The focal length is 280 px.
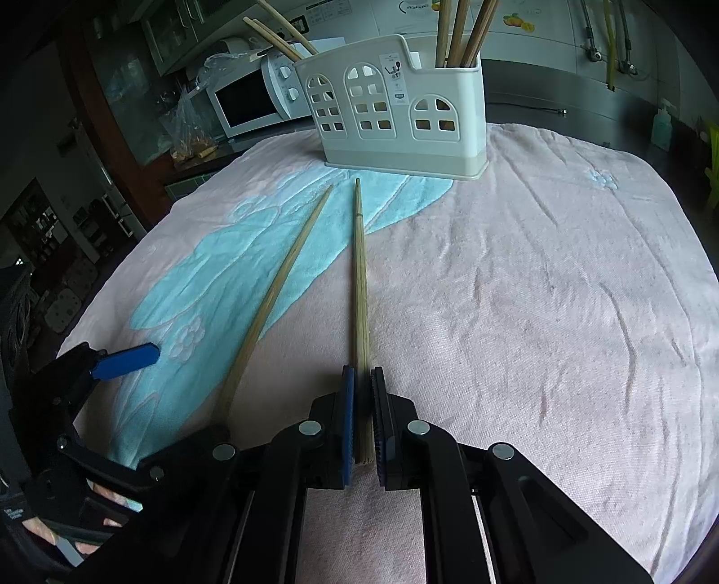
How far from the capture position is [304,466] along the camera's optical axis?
63 mm

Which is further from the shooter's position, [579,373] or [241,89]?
[241,89]

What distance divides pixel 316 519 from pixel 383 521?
0.029 metres

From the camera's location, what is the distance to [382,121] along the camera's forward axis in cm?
21.9

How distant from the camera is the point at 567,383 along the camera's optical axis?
0.324 ft

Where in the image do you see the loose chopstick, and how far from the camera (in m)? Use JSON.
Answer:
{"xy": [279, 288], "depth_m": 0.184}

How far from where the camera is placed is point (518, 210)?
0.179 metres

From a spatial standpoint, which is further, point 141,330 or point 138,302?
point 138,302

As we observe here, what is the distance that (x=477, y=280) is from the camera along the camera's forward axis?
0.148 metres

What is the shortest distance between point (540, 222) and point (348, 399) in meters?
0.184

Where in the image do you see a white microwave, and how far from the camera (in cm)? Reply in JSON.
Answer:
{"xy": [243, 103], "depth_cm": 67.7}

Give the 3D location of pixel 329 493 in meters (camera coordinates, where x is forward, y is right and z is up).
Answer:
(0.098, -0.013, -0.080)

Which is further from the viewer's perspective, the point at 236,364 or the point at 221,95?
the point at 221,95

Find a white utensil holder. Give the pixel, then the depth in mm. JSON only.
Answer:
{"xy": [396, 117], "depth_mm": 209}

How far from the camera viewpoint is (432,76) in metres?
0.160

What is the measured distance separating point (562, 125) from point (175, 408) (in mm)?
728

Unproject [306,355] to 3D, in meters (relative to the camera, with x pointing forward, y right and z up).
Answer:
(0.146, -0.028, -0.027)

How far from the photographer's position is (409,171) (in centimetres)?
24.8

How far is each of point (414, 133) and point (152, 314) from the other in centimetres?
29.9

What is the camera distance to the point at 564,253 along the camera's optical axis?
144 millimetres
